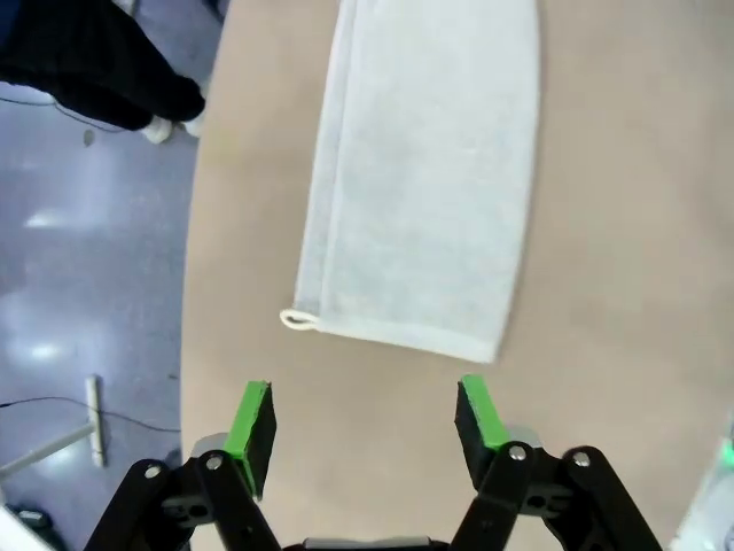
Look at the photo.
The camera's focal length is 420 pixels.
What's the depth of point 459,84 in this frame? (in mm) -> Its depth is about 327 millimetres.
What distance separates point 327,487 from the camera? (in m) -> 0.402 metres, roughly.
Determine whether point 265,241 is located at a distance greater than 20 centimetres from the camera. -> yes
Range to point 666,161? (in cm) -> I'd estimate 29.3 centimetres.
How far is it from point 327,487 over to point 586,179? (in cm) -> Somewhere around 38.9 centimetres.
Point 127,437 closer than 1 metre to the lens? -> no
